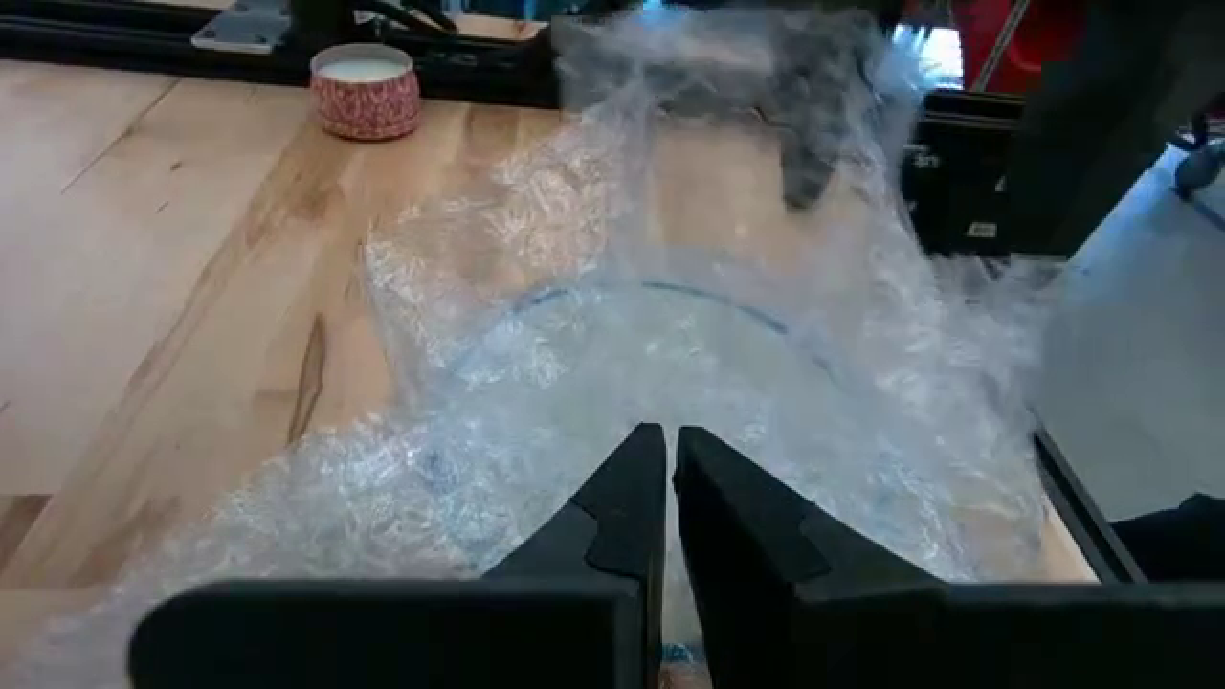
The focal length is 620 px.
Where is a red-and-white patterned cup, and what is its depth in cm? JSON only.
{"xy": [364, 79], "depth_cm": 28.5}
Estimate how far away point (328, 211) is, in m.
0.257
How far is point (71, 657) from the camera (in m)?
0.138
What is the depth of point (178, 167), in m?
0.263
